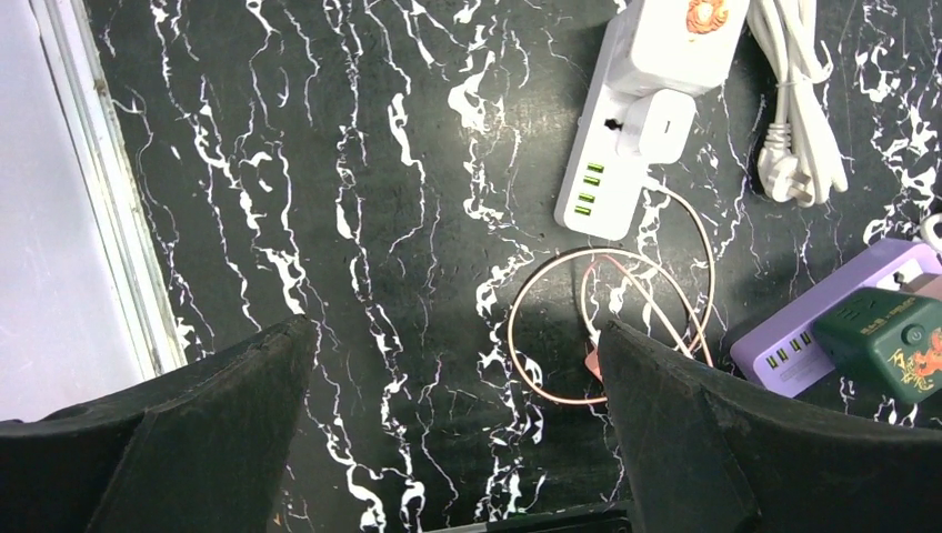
Q: How close are the fingertips to the white adapter at column 652, row 66, distance-wise in millimeters? No need to be exact. Don't use digits.
A: Two hundred eleven millimetres.
Q: Identify whether the purple power strip at column 783, row 361 is left or right of the gripper in the image.
A: Right.
Q: How far ahead of the fingertips, along the approach axis, is the plug at column 659, row 117 in millimeters? No need to be exact. Don't use digits.
A: One hundred seventy-seven millimetres.
Q: Say whether the arm needs to shift left or right to align with the plug at column 659, row 117.
A: Right.
Q: Would the purple power strip at column 783, row 361 remain out ahead of the end effector after it moves 200 millimetres forward? Return a boolean.
A: False
